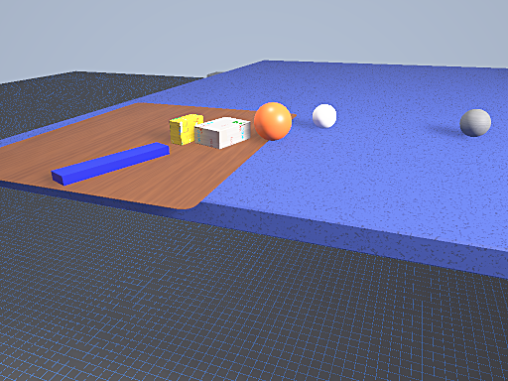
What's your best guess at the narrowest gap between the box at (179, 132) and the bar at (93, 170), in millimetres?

roughly 34 mm

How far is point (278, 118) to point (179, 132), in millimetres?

roughly 146 mm

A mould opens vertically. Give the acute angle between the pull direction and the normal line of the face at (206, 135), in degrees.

roughly 90 deg

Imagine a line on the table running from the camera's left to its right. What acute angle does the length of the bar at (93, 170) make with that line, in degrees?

roughly 49 deg

